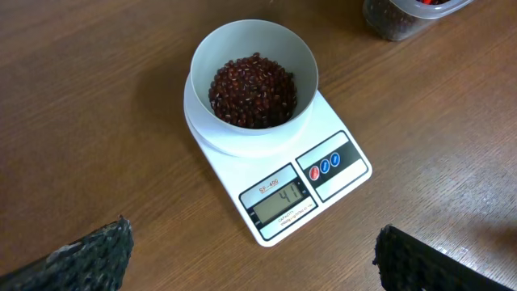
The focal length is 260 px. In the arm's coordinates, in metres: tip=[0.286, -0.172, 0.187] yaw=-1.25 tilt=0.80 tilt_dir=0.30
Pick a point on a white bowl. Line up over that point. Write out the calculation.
White bowl: pixel (241, 40)
Going straight down, the gripper lands at: (251, 239)
Offset right in the picture: about -0.015 m
Offset up in the picture: about 0.199 m
Picture right, in the arm's axes = (cos(yaw), sin(yaw)) = (cos(-1.25), sin(-1.25)) = (0.315, -0.949)
Picture up, in the arm's axes = (-sin(yaw), cos(yaw)) = (0.949, 0.315)
Move = offset right * picture right + offset up * picture up = -0.015 * (0.315, -0.949) + 0.199 * (0.949, 0.315) = (0.184, 0.077) m
Target = tip + move = (0.286, -0.172) + (0.184, 0.077) = (0.470, -0.095) m
Distance to move = sqrt(0.184^2 + 0.077^2) = 0.199 m
Lined up before the move (within 0.02 m)? 0.199 >= 0.02, so no
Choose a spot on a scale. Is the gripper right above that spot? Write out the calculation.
Scale: pixel (234, 175)
Going straight down, the gripper lands at: (251, 239)
Offset right in the picture: about -0.019 m
Offset up in the picture: about 0.063 m
Picture right, in the arm's axes = (cos(yaw), sin(yaw)) = (cos(-1.25), sin(-1.25)) = (0.315, -0.949)
Picture up, in the arm's axes = (-sin(yaw), cos(yaw)) = (0.949, 0.315)
Move = offset right * picture right + offset up * picture up = -0.019 * (0.315, -0.949) + 0.063 * (0.949, 0.315) = (0.054, 0.038) m
Target = tip + move = (0.286, -0.172) + (0.054, 0.038) = (0.340, -0.134) m
Distance to move = sqrt(0.054^2 + 0.038^2) = 0.066 m
Lined up (within 0.02 m)? 0.066 >= 0.02, so no
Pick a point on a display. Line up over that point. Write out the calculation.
Display: pixel (278, 196)
Going straight down, the gripper lands at: (251, 239)
Offset right in the picture: about 0.027 m
Offset up in the picture: about 0.043 m
Picture right, in the arm's axes = (cos(yaw), sin(yaw)) = (cos(-1.25), sin(-1.25)) = (0.315, -0.949)
Picture up, in the arm's axes = (-sin(yaw), cos(yaw)) = (0.949, 0.315)
Move = offset right * picture right + offset up * picture up = 0.027 * (0.315, -0.949) + 0.043 * (0.949, 0.315) = (0.049, -0.012) m
Target = tip + move = (0.286, -0.172) + (0.049, -0.012) = (0.335, -0.184) m
Distance to move = sqrt(0.049^2 + (-0.012)^2) = 0.050 m
Lined up before the move (within 0.02 m)? 0.050 >= 0.02, so no
